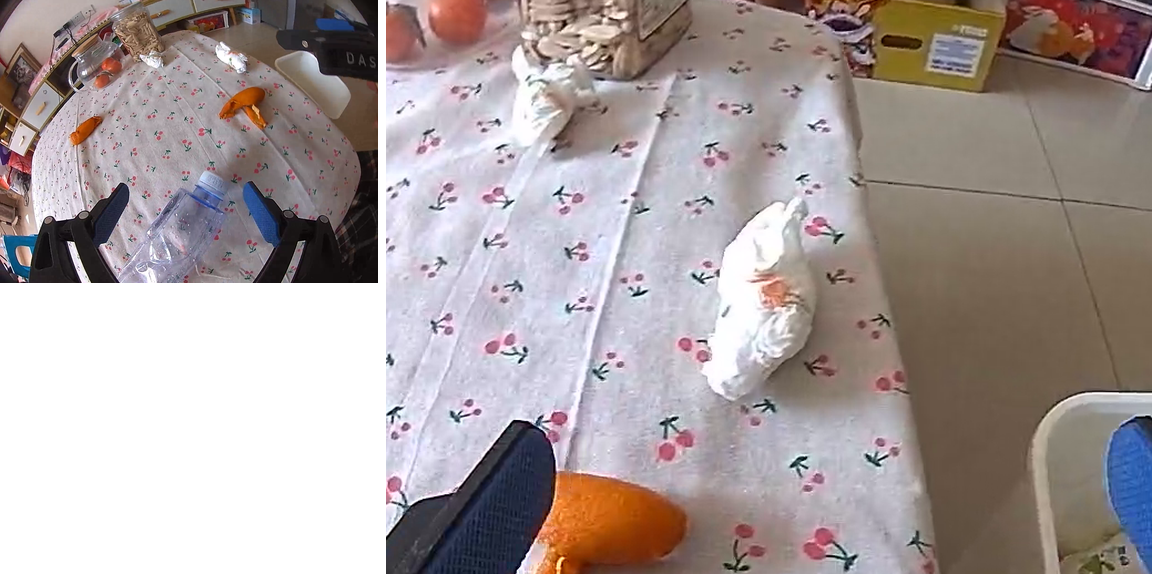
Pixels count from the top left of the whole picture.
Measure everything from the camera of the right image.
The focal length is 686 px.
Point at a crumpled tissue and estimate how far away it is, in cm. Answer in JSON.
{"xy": [762, 307], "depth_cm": 25.2}
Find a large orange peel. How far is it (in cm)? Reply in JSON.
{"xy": [602, 531], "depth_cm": 18.5}
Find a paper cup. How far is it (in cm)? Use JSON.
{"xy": [1099, 563], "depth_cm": 42.4}
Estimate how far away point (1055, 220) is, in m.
0.820
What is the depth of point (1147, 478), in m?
0.091
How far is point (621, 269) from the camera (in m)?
0.280
